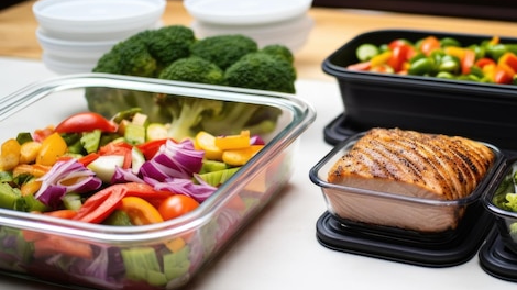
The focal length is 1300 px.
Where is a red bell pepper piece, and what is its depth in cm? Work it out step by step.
Location: (113, 199)
Opposite edges: (74, 216), (168, 191)
Size in the image = √((168 − 74)² + (216 − 191)²) = 97 px
Real size ≈ 5.7 cm
Depth = focal length × real size / size in the image = 1300 × 5.7 / 97 = 76.4 cm
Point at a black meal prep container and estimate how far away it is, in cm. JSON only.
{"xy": [474, 100], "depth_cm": 89.0}
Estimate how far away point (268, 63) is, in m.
0.947
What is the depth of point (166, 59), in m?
0.976
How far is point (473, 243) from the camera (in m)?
0.776
